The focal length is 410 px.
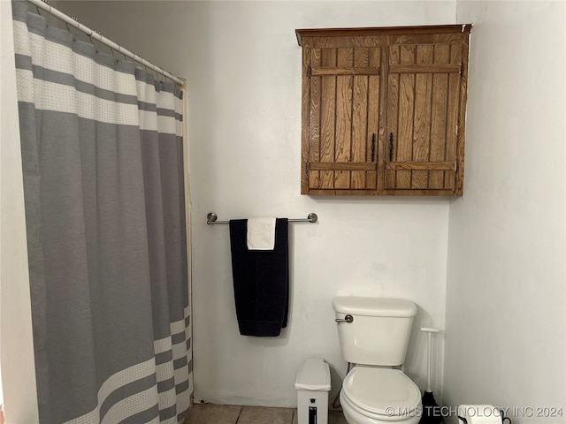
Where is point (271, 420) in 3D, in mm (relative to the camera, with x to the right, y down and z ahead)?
(-64, 1212, 2391)

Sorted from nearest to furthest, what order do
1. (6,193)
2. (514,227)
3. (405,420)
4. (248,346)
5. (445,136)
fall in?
(6,193), (514,227), (405,420), (445,136), (248,346)

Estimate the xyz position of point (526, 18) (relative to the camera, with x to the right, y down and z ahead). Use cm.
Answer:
(85, -67, 143)

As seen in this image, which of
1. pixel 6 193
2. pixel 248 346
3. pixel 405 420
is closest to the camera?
pixel 6 193

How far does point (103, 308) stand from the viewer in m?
1.65

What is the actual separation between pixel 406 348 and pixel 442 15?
1.83m

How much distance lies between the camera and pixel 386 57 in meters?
2.11

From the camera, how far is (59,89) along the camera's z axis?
4.48 ft

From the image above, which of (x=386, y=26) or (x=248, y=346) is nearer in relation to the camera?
(x=386, y=26)

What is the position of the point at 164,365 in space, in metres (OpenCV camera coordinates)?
(-0.58, 0.76, 2.04)

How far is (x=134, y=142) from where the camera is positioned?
1.74 meters

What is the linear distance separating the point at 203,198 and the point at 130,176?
802 millimetres

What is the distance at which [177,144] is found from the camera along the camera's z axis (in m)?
2.27

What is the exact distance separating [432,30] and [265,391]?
7.37ft

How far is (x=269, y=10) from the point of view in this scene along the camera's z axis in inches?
92.4

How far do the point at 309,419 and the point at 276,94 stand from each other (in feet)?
5.87

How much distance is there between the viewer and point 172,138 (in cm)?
214

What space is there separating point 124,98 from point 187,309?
4.24 feet

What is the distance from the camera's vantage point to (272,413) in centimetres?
247

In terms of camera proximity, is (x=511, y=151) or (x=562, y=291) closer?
(x=562, y=291)

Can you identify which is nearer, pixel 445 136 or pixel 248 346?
pixel 445 136

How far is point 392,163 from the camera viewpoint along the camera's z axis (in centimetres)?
214

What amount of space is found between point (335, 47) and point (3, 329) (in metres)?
1.85
